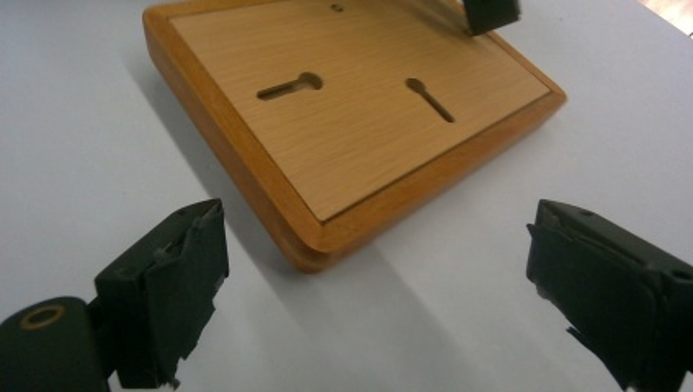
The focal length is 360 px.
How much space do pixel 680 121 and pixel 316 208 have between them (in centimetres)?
27.1

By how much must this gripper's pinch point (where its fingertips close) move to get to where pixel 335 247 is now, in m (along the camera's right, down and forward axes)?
(-0.012, 0.007, -0.002)

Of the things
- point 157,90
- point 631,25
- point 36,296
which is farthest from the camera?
point 631,25

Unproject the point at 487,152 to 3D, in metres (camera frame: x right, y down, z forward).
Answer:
(0.059, -0.018, 0.146)

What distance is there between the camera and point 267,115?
12.9 centimetres

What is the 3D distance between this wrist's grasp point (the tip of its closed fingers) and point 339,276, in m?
0.03

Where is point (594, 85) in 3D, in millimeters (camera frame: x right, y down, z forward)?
(166, -74, 235)

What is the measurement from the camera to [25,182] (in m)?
0.12

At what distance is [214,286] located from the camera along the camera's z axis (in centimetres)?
8.2

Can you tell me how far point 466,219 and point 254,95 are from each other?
100mm

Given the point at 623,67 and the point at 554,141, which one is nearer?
the point at 554,141

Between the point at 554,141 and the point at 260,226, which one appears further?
the point at 554,141

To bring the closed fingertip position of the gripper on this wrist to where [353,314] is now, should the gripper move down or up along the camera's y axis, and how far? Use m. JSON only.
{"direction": "down", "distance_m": 0.032}

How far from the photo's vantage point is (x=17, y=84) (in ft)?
0.44

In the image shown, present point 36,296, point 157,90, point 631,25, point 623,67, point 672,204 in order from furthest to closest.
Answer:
point 631,25, point 623,67, point 672,204, point 157,90, point 36,296

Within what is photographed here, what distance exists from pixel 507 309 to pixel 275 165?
10.3 centimetres

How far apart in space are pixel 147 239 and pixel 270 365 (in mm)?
60

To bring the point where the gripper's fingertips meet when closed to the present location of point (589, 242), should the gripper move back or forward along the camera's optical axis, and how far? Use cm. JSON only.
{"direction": "back", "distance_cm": 4.1}

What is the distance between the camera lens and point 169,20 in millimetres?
142

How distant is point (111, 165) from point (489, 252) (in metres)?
0.15

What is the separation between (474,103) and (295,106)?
8.1 cm

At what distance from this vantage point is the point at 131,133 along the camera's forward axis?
5.33 inches

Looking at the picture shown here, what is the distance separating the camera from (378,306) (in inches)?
4.91

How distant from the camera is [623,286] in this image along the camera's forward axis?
6.4 cm

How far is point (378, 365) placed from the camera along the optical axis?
11.5cm

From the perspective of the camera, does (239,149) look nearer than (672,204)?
Yes

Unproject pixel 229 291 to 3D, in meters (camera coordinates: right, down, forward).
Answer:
(-0.038, 0.031, 0.116)
